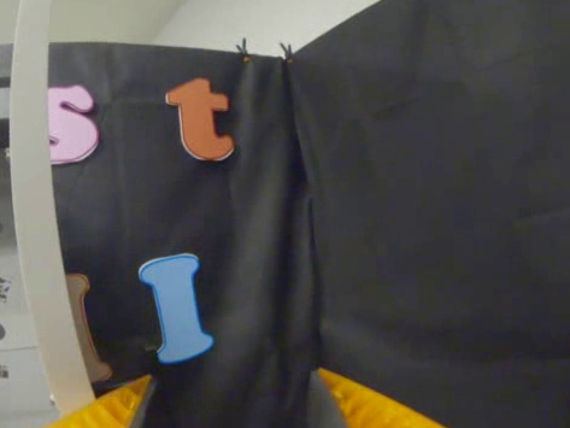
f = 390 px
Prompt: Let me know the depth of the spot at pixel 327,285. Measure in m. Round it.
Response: From where the picture was taken, the spot at pixel 327,285 is about 1.14 meters away.

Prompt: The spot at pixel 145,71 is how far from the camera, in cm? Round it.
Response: Measured from the camera, the spot at pixel 145,71 is 101 centimeters away.

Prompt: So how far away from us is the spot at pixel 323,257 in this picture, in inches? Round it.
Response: Seen from the camera, the spot at pixel 323,257 lies at a depth of 45 inches.

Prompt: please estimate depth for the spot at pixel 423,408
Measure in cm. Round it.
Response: The estimated depth of the spot at pixel 423,408 from the camera is 90 centimeters.

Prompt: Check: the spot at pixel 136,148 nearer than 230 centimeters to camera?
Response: Yes.

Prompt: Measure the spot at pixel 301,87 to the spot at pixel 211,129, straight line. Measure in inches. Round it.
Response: The distance from the spot at pixel 301,87 to the spot at pixel 211,129 is 13 inches.

